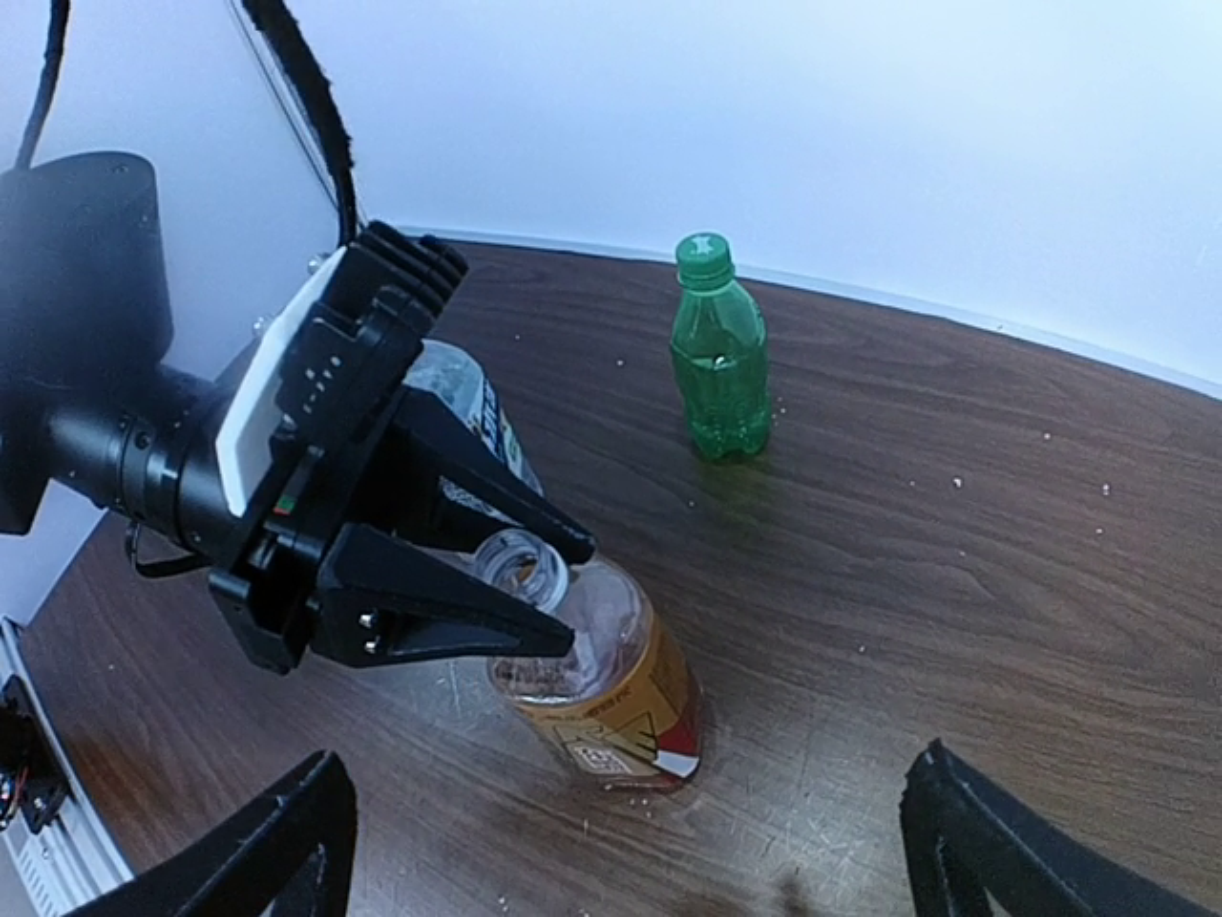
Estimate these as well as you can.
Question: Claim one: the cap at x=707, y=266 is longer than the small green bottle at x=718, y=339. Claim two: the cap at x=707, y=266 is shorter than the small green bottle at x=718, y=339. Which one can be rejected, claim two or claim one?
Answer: claim one

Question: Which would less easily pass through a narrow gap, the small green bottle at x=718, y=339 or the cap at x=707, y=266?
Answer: the small green bottle

